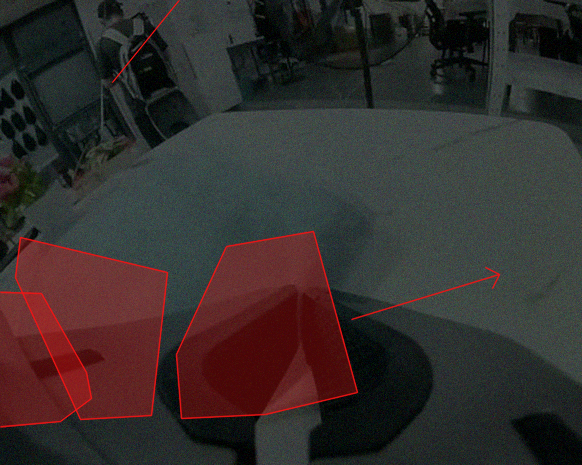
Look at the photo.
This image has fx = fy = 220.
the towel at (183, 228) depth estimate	19.5 centimeters
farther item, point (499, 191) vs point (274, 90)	Point (274, 90)
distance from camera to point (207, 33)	188.6 centimeters
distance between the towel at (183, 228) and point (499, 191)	26.2 centimeters
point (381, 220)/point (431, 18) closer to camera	Point (381, 220)
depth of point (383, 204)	15.5 centimeters
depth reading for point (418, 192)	15.1 centimeters
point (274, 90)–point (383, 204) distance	314.2 centimeters
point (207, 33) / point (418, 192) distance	309.1 centimeters
